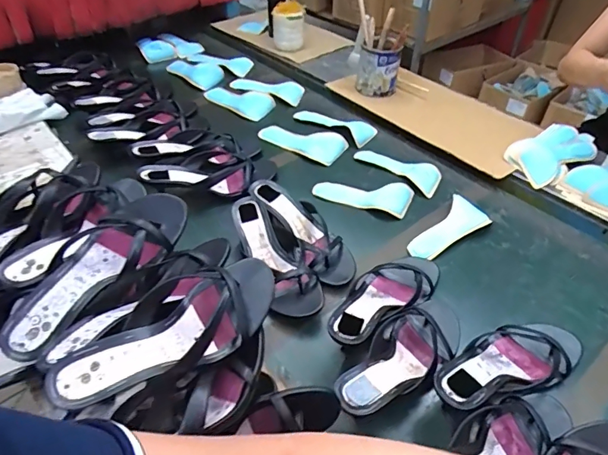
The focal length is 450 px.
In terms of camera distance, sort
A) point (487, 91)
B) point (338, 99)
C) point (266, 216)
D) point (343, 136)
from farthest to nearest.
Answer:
point (487, 91), point (338, 99), point (343, 136), point (266, 216)

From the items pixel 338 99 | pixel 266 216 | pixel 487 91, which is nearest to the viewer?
pixel 266 216

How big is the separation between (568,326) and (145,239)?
604 mm

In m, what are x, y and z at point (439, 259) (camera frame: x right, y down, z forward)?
(0.228, 0.053, 0.748)

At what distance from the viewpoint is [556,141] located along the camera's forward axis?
93.3 cm

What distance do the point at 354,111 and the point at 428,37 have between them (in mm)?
1490

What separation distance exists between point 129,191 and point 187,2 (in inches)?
44.39

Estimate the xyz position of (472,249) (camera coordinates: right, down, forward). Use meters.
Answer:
(0.287, 0.038, 0.761)

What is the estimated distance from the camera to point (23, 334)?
0.463 meters

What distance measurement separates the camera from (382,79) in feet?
3.661

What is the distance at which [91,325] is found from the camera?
462mm

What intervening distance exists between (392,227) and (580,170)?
38.9 cm

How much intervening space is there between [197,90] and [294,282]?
0.787m

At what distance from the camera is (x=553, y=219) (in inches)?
32.78

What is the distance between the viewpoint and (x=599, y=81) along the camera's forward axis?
900 mm

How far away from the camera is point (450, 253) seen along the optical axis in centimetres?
75.2

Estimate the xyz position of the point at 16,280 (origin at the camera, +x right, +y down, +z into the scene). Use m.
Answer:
(-0.329, 0.061, 0.510)

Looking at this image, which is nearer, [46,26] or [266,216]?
[266,216]

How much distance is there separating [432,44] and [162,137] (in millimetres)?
2000

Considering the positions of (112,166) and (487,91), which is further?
(487,91)

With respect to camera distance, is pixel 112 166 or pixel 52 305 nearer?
pixel 52 305

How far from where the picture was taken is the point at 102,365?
40.6cm

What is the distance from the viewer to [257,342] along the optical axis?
18.56 inches
